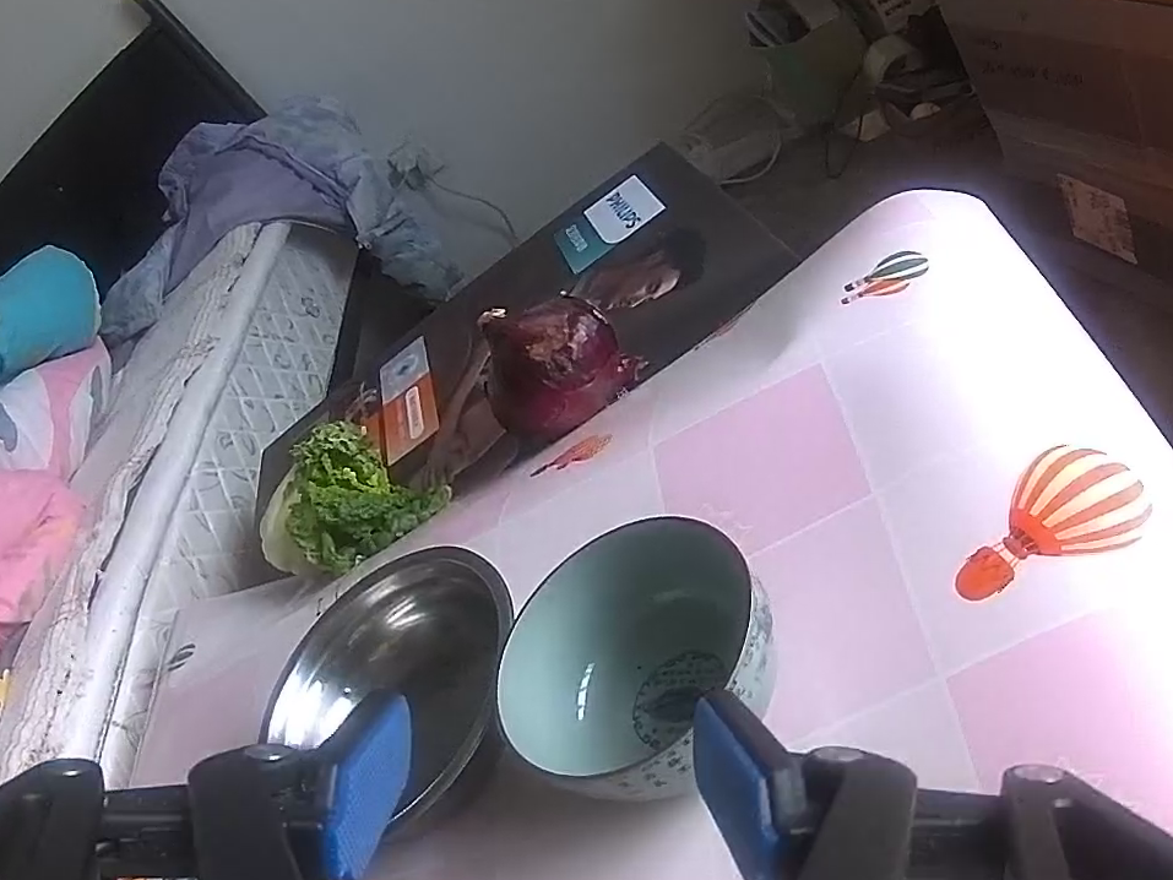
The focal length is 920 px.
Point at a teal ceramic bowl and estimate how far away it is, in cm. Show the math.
Location: (653, 614)
Edges: (533, 767), (742, 555)
Apparent size = √((742 - 533)² + (767 - 555)²) = 298 px
Real size ≈ 12.0 cm
Depth = focal length × real size / apparent size = 920 × 12.0 / 298 = 37.0 cm
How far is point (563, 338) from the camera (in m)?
0.619
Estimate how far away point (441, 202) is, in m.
1.841
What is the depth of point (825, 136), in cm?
158.0
